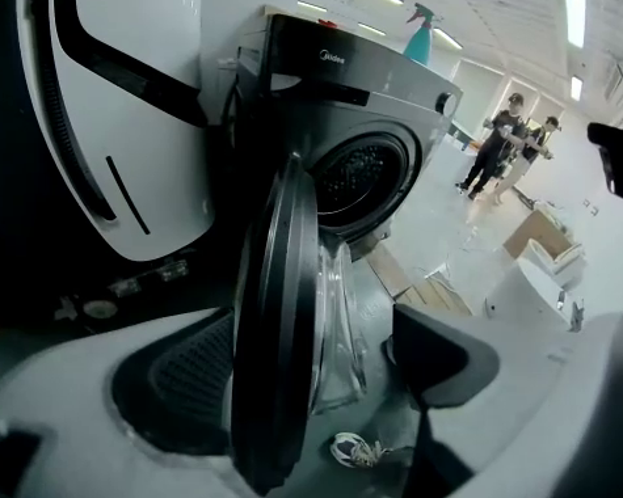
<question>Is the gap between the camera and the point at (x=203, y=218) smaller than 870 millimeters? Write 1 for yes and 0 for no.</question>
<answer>1</answer>
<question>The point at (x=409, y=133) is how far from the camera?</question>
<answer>The point at (x=409, y=133) appears at a camera distance of 433 millimeters.</answer>
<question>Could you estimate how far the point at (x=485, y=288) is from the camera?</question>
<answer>As far as I can tell, the point at (x=485, y=288) is 1430 millimeters from the camera.</answer>
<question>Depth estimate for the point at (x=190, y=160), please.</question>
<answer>The distance between the camera and the point at (x=190, y=160) comes out to 433 millimeters.</answer>
